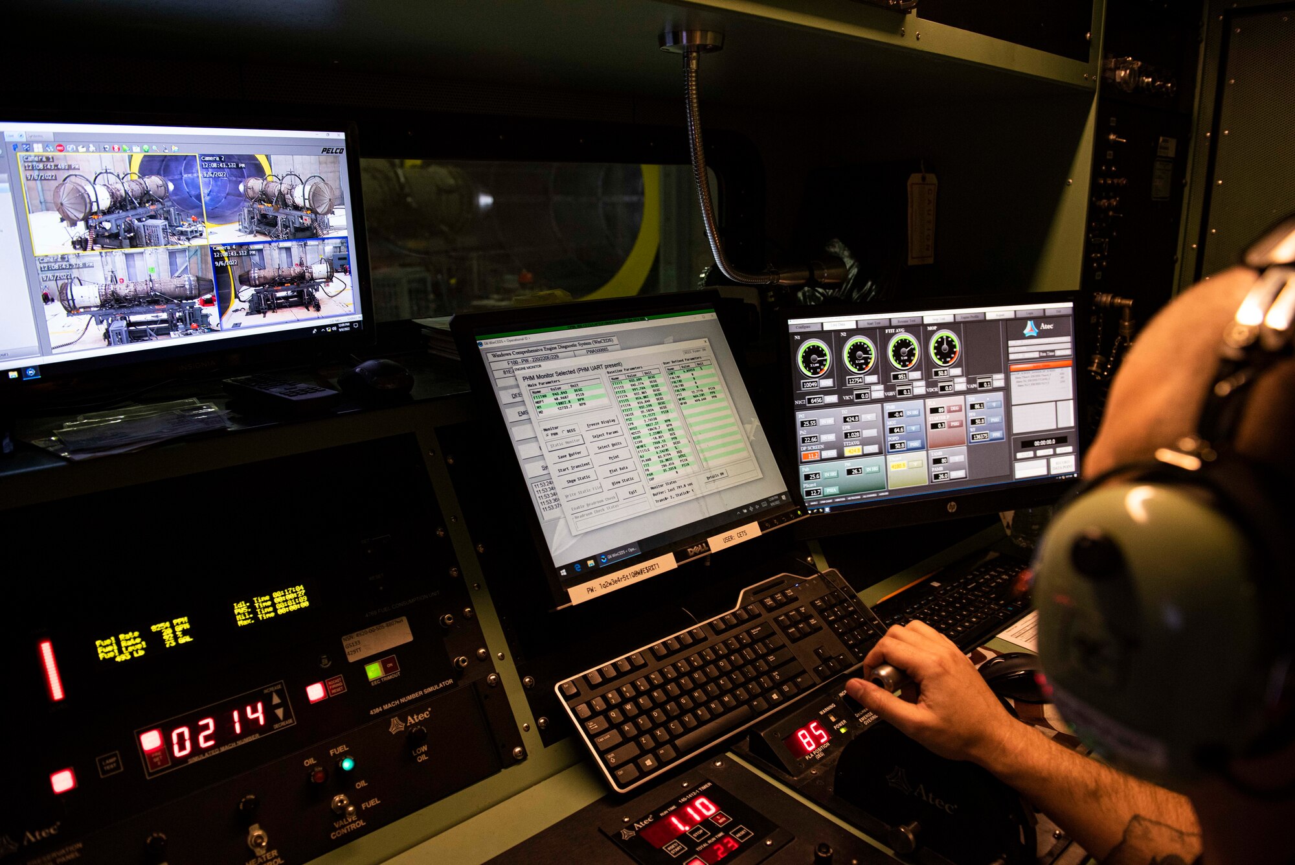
The width of the dell monitor at [624, 437] is 0.4 m.
Measured point to point, the keyboard key at [712, 731] and the dell monitor at [624, 437] are 0.4 m apart.
